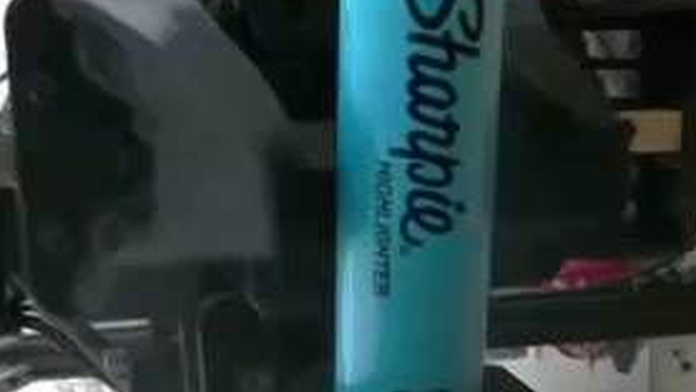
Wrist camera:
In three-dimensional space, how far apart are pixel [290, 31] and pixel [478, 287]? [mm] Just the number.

91

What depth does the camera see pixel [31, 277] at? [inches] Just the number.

5.3

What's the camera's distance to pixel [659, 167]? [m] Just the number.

0.186

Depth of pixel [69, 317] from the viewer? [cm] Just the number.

13.9

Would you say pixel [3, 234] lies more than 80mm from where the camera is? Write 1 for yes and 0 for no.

1

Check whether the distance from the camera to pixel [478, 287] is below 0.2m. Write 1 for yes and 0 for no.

1

